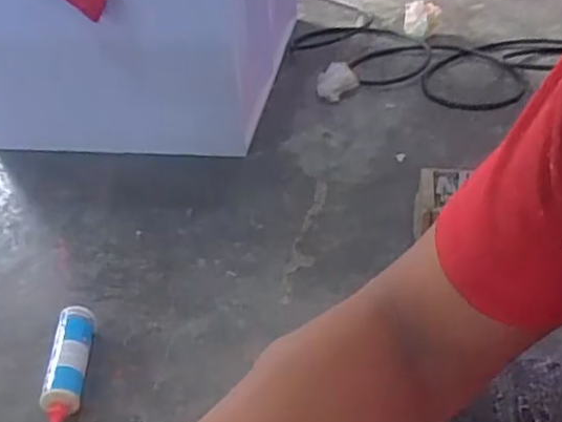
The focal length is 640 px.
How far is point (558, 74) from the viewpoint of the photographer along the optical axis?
0.32 m

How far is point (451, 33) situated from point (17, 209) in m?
1.66

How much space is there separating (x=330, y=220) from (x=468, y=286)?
3.998 feet

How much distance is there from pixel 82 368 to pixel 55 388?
0.07m

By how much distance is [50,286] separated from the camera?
1.35m

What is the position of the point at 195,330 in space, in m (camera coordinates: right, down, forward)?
(-0.167, 0.234, 1.228)

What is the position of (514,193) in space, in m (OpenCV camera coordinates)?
(0.107, -0.006, 0.303)

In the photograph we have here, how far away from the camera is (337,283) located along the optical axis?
133.6 centimetres

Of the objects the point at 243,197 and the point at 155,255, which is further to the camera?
the point at 243,197

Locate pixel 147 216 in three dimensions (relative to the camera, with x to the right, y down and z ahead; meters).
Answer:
(-0.321, 0.020, 1.555)

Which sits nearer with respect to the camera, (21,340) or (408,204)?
(21,340)

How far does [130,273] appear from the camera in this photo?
1396 mm

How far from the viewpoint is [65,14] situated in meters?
1.68

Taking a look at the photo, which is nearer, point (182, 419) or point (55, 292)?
point (182, 419)

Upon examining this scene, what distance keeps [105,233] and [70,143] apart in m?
0.76

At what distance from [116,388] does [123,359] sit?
0.07m

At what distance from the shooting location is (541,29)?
8.235 feet

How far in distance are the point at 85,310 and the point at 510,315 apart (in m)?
1.02

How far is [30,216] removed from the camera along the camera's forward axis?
1603mm

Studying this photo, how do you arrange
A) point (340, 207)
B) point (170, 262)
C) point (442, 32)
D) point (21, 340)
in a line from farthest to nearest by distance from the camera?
point (442, 32)
point (340, 207)
point (170, 262)
point (21, 340)

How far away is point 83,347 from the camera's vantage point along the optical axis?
44.72 inches

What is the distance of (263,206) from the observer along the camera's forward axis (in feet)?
5.19

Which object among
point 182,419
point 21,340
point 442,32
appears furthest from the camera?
point 442,32
